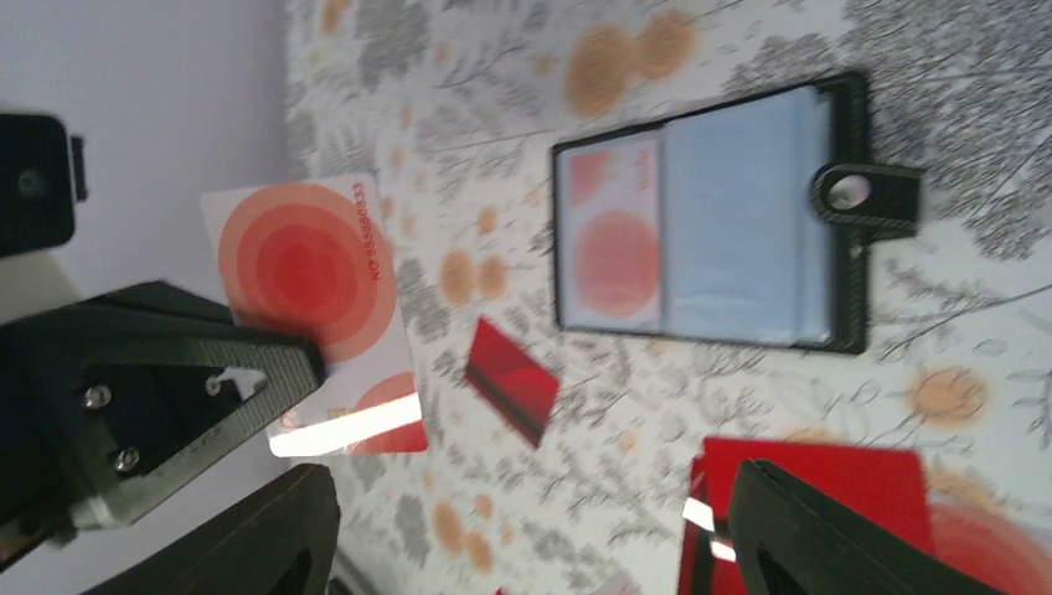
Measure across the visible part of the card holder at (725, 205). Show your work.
True span ≈ 10.1 cm
Edge pixels: (736, 99), (736, 342)
Span in pixels = 342 - 99 = 243 px
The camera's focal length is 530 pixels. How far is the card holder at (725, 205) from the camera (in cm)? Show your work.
Distance from the camera = focal length * true span / span in pixels = 530 * 10.1 / 243 = 22.0 cm
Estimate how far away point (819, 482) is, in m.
0.210
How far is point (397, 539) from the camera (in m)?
0.478
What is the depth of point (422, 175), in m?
0.410
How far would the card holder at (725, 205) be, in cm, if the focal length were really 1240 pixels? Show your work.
Distance from the camera = focal length * true span / span in pixels = 1240 * 10.1 / 243 = 51.5 cm
